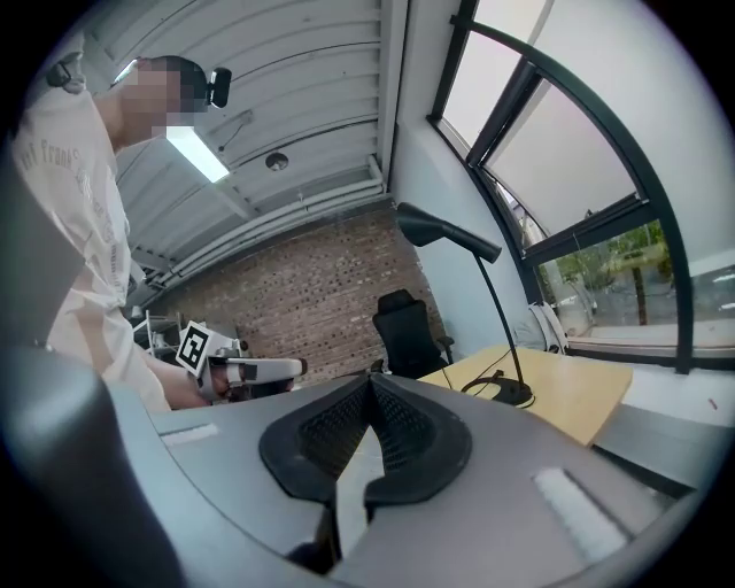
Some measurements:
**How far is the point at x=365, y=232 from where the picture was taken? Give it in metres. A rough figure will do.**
around 2.3 m

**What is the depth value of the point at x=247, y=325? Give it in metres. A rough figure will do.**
around 2.1 m

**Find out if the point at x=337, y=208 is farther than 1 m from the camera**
yes

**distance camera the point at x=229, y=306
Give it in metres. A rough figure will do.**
around 2.1 m

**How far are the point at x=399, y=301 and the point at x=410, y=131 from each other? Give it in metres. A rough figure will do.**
around 1.6 m

